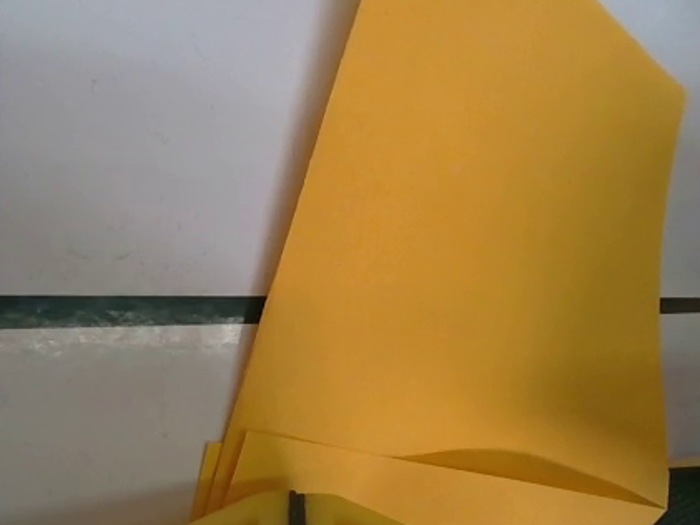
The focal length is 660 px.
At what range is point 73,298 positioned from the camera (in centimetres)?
7.9

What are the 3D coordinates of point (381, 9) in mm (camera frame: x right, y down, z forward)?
(5, -42, 111)

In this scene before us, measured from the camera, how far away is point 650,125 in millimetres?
161

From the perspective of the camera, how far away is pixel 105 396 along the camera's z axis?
0.265 feet

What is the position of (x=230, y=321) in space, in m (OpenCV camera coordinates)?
(-0.017, 0.008, 0.092)

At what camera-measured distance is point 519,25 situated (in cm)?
13.2

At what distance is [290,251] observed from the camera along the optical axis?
99 millimetres

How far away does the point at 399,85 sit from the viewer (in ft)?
0.37

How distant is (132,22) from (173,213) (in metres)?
0.03

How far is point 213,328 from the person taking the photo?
91 mm

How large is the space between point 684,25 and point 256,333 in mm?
143

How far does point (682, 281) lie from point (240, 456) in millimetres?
129

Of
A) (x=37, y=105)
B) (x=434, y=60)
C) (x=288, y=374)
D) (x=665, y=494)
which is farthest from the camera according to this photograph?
(x=665, y=494)

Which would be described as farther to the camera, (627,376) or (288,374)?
(627,376)

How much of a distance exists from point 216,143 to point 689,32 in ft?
0.46

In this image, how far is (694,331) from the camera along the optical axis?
17.6 centimetres

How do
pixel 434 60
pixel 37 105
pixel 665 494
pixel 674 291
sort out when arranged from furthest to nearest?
pixel 674 291, pixel 665 494, pixel 434 60, pixel 37 105

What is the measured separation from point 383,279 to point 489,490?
45mm

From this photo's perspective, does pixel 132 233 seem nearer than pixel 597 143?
Yes

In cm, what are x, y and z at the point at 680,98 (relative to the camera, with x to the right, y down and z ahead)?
(8.1, -4.0, 17.1)

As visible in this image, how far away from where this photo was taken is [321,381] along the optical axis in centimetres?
10.1

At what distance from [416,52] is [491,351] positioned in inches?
2.18
